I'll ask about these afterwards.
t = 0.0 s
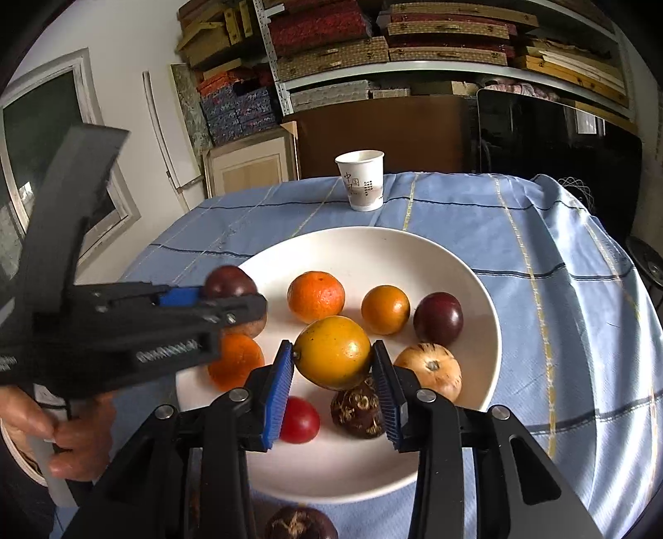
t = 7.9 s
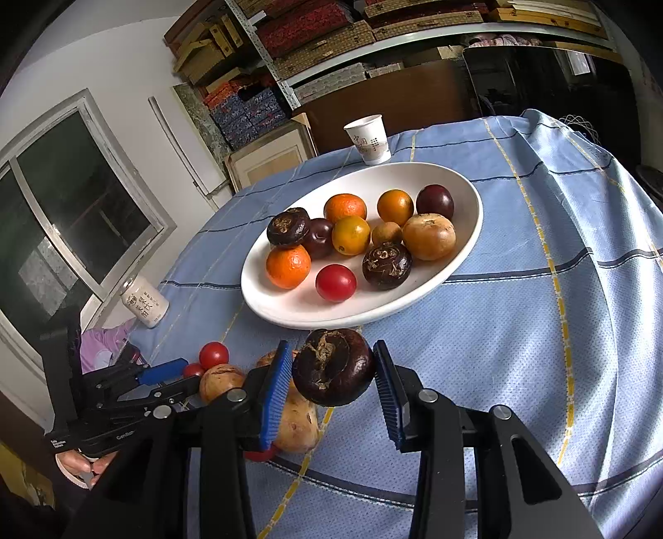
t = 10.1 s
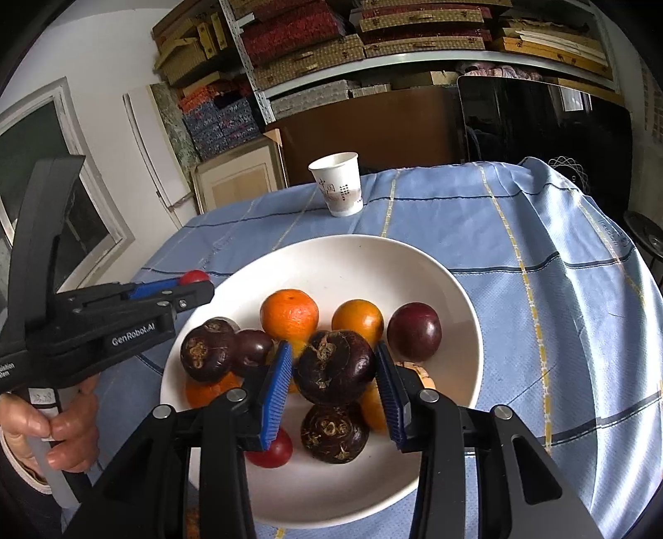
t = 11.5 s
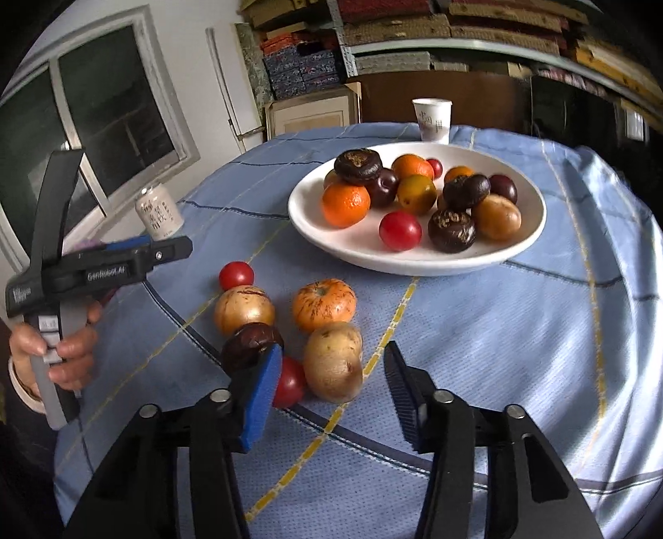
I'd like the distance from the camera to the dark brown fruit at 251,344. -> 131 mm
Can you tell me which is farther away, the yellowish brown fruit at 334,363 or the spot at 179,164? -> the spot at 179,164
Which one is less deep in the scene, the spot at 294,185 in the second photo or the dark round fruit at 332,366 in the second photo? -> the dark round fruit at 332,366 in the second photo
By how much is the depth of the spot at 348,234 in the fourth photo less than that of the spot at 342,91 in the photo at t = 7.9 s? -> 829 mm
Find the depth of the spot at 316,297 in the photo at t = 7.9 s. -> 232 mm
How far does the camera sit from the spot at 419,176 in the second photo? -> 286 mm
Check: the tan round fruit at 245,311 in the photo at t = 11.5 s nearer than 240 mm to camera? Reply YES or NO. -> YES
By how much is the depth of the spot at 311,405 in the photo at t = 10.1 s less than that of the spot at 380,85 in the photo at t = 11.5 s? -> 888 mm
